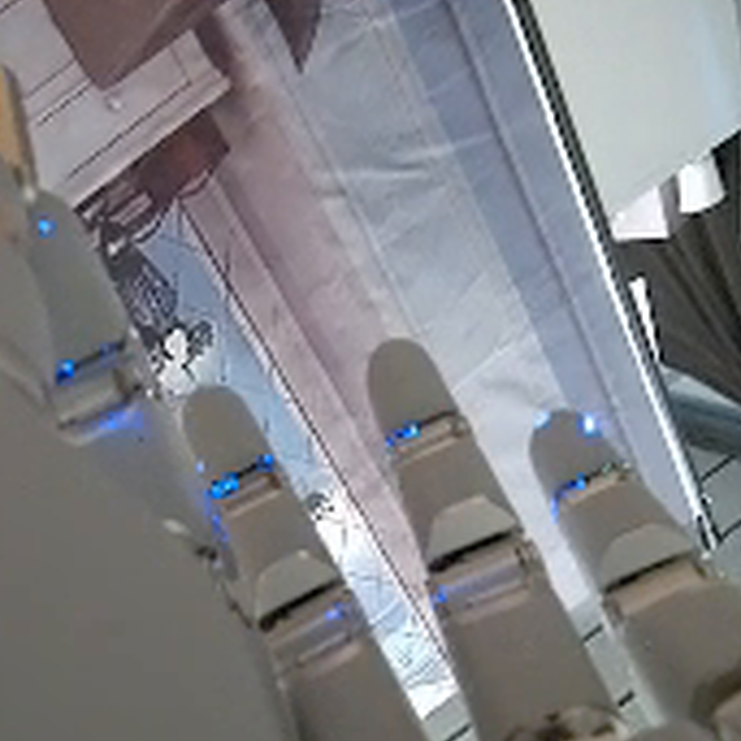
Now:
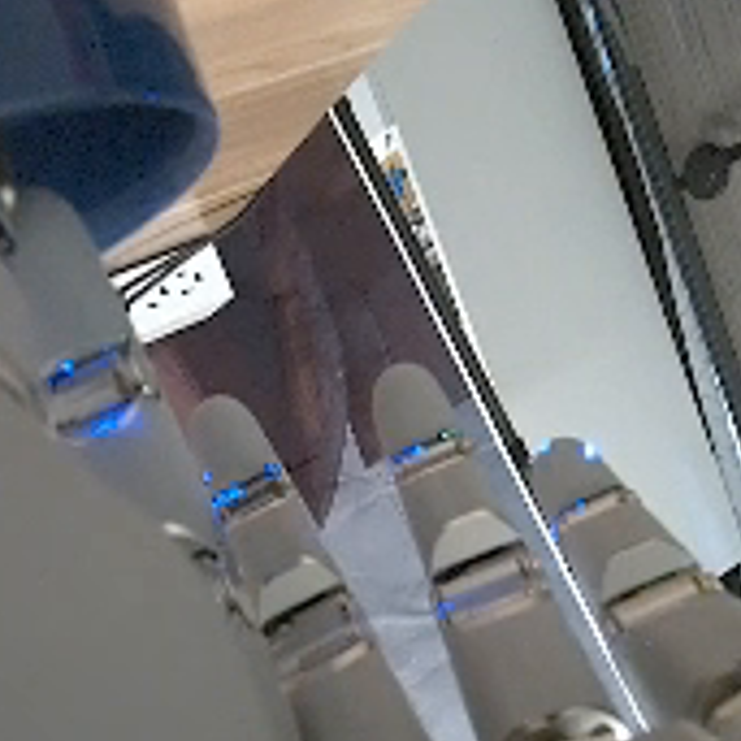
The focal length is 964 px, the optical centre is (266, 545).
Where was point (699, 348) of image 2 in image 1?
out of view
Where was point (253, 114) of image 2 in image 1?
out of view
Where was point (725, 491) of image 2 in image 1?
out of view
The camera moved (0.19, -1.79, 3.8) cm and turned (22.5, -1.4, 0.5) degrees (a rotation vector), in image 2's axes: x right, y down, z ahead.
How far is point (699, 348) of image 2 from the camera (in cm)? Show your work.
In image 1: out of view, so can't triangulate
Depth ≈ 195.3 cm
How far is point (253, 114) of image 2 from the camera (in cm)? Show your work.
In image 1: out of view, so can't triangulate
Depth ≈ 53.7 cm
